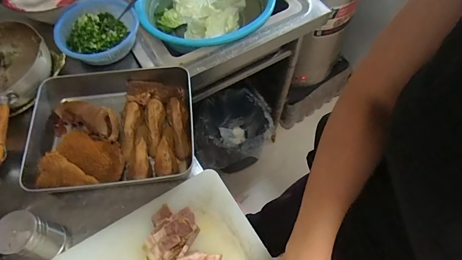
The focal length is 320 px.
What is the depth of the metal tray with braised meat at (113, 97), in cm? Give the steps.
Edges: (25, 143), (193, 128)
Physical size ~ 33.1 cm
Size in the image = sqrt((193 - 25)**2 + (143 - 128)**2) = 169 px
Depth = focal length * physical size / size in the image = 320 * 33.1 / 169 = 62.7 cm
